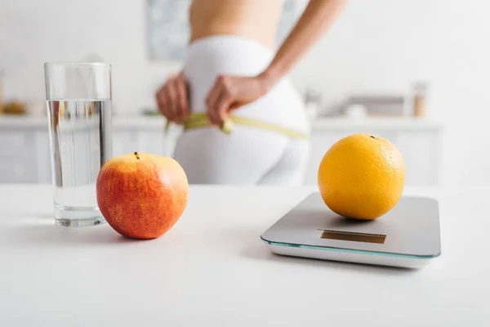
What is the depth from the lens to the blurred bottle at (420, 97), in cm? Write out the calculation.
Edge pixels: (420, 81), (420, 117)
Physical size across the view ≈ 22.9 cm
Size in pixels = 117 - 81 = 36 px
Focal length ≈ 500 px
Distance from the camera = focal length · physical size / size in pixels = 500 · 22.9 / 36 = 318.1 cm
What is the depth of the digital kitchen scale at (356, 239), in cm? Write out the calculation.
Edge pixels: (260, 236), (440, 244)
Physical size across the view ≈ 16.2 cm
Size in pixels = √((440 - 260)² + (244 - 236)²) = 180 px
Distance from the camera = focal length · physical size / size in pixels = 500 · 16.2 / 180 = 45.0 cm
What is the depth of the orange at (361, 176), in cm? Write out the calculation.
Edge pixels: (317, 176), (405, 176)
Physical size across the view ≈ 9.0 cm
Size in pixels = 405 - 317 = 88 px
Distance from the camera = focal length · physical size / size in pixels = 500 · 9.0 / 88 = 51.1 cm
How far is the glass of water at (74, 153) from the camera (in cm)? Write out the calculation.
Edge pixels: (77, 61), (80, 226)
Physical size across the view ≈ 18.1 cm
Size in pixels = √((80 - 77)² + (226 - 61)²) = 165 px
Distance from the camera = focal length · physical size / size in pixels = 500 · 18.1 / 165 = 54.8 cm
